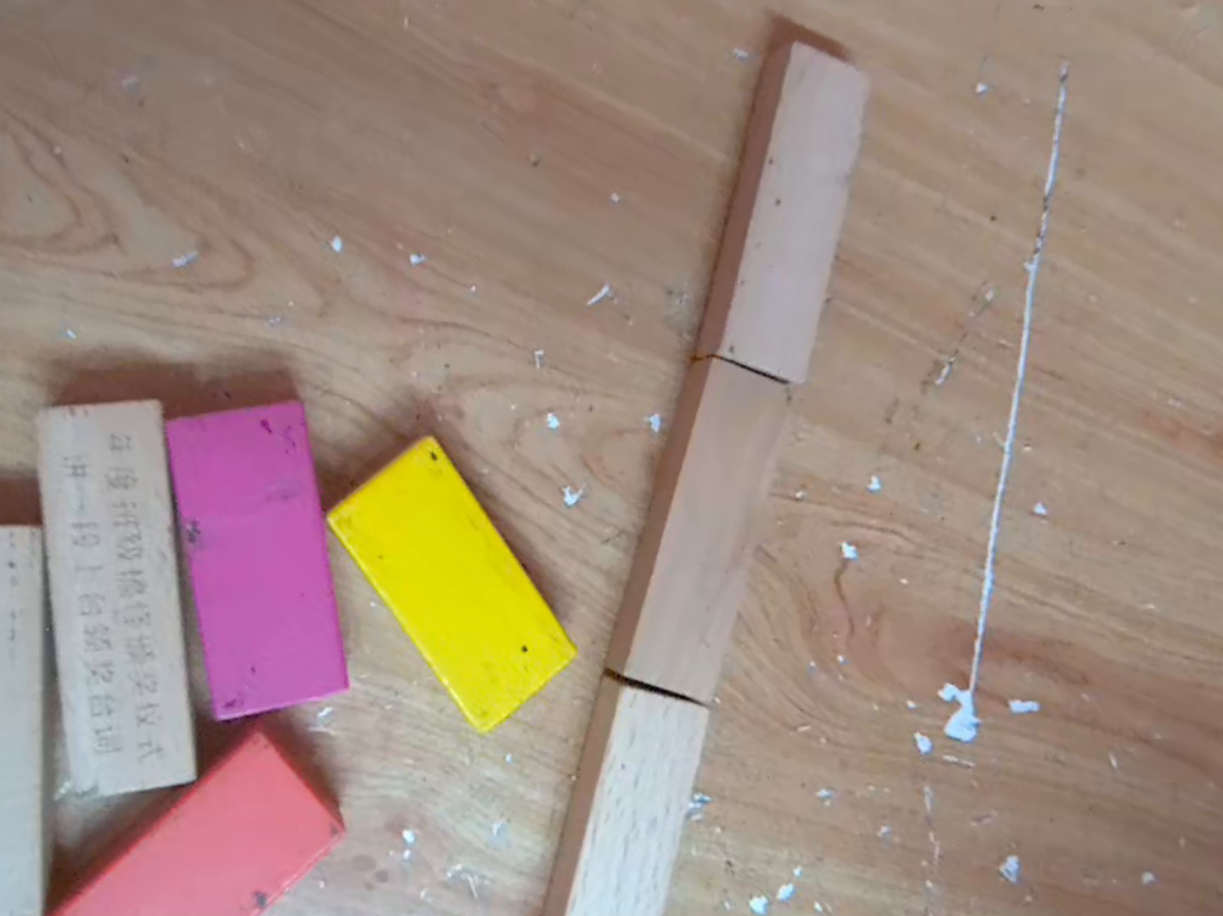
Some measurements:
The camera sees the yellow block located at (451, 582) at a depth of 9in.
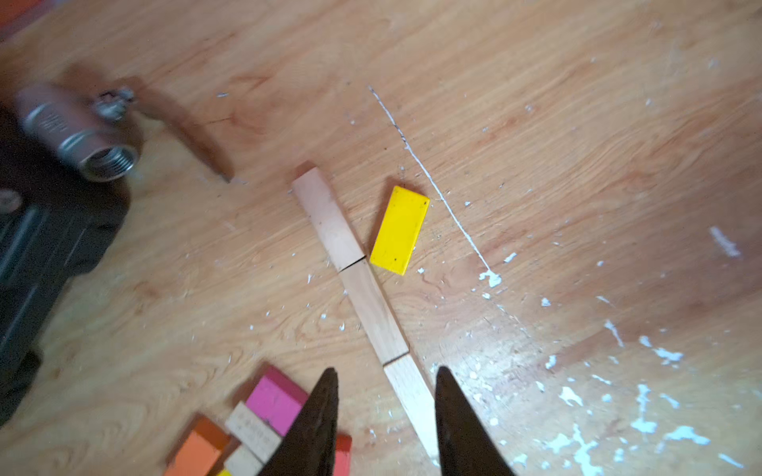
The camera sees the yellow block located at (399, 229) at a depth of 8in.
